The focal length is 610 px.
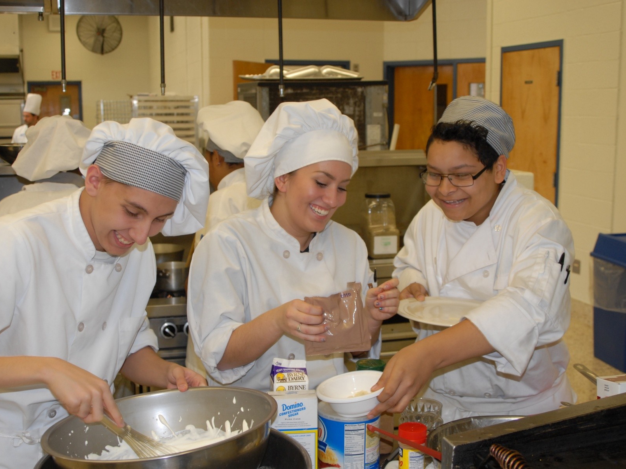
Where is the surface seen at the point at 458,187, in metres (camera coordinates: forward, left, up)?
(1.76, -0.42, 0.14)

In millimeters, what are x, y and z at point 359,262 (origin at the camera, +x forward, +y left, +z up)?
(1992, -152, -90)

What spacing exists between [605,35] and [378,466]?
4605 mm

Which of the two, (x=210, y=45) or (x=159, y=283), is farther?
(x=210, y=45)

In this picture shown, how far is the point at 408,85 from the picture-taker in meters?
8.85

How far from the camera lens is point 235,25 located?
709 cm

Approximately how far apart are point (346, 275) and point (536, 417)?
92 cm

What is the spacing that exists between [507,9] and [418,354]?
5548 mm

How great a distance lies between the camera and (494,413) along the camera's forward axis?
1816mm

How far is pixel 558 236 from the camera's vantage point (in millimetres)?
1671

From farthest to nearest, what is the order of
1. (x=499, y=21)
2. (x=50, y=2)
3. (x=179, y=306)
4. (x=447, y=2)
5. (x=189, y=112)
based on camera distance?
(x=447, y=2)
(x=499, y=21)
(x=189, y=112)
(x=179, y=306)
(x=50, y=2)

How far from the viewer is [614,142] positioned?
471 centimetres

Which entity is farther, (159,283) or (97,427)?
(159,283)

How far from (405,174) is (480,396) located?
183 cm

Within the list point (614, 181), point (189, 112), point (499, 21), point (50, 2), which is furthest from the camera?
point (499, 21)

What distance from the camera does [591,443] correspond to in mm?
1084

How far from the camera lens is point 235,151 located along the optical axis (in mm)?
3013

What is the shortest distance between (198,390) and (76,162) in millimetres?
1903

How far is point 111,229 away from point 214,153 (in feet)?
6.04

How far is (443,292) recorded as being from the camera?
1952mm

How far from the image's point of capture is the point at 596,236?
4949 millimetres

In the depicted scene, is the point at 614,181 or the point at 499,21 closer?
the point at 614,181

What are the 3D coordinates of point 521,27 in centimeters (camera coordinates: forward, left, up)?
(588, -200, 199)
